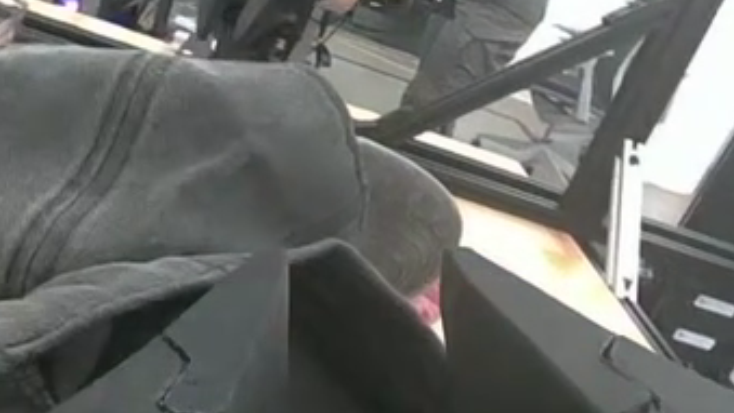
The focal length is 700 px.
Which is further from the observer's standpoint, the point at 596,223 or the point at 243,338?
the point at 596,223

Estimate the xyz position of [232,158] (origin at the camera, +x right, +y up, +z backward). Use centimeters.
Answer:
(-3.7, 1.3, -18.8)

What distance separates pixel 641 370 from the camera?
0.07m

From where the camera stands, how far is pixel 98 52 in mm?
191

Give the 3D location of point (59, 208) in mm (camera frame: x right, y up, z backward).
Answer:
(-79, -1, -174)

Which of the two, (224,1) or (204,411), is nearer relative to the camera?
(204,411)

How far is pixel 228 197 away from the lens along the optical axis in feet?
0.62

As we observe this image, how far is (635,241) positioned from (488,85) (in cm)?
18.8

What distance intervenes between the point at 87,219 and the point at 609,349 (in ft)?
0.45

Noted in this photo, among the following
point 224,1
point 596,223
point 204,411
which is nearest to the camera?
point 204,411

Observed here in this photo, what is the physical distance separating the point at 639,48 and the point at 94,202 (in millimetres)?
578

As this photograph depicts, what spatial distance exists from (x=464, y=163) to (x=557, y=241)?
0.383 feet

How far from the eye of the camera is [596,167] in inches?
26.80

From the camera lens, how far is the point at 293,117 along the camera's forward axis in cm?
19.5

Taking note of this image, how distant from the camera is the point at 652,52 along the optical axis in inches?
25.07

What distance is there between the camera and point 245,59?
39.7 cm

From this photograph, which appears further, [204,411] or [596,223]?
[596,223]

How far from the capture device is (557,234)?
70.1 cm

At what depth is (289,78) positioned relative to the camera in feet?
0.65

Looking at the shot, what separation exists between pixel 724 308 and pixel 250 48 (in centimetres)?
58.9

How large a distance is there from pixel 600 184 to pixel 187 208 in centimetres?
56.6

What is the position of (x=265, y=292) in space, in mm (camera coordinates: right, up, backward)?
(-13, -11, -87)

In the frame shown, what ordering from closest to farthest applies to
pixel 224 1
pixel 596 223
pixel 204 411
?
pixel 204 411 → pixel 224 1 → pixel 596 223
